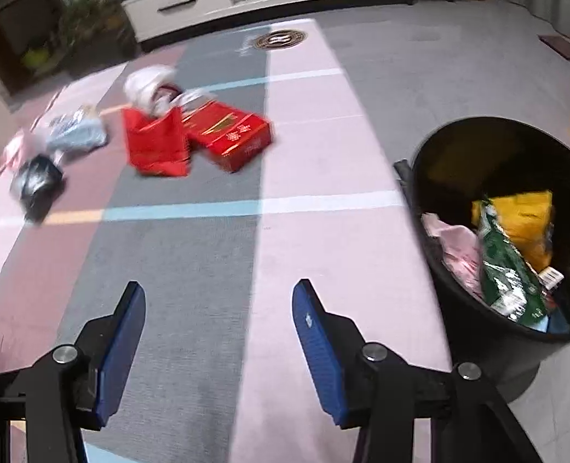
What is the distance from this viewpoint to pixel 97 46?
4.501ft

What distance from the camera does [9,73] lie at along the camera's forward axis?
1.872 m

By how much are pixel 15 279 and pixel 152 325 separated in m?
0.174

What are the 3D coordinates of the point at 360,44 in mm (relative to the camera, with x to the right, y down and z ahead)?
(357, -789, 1277)

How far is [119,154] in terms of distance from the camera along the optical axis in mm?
340

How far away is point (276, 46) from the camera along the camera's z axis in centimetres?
44.1

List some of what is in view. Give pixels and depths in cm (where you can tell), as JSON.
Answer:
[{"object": "black bin", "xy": [518, 231]}, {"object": "red paper bag", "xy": [154, 143], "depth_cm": 29.2}]

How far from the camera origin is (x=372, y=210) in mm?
243

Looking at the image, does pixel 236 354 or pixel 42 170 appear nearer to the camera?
pixel 236 354

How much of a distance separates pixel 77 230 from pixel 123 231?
2.26 inches

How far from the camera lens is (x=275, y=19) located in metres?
1.601

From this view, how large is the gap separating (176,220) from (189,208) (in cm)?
1.5

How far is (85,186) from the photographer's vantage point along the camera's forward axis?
314mm

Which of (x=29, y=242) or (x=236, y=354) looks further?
(x=29, y=242)

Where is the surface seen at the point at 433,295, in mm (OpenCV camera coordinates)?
(96, 41, 198)

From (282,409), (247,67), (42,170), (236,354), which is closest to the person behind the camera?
(282,409)

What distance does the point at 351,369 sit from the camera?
0.077 m

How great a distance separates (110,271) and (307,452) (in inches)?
7.79
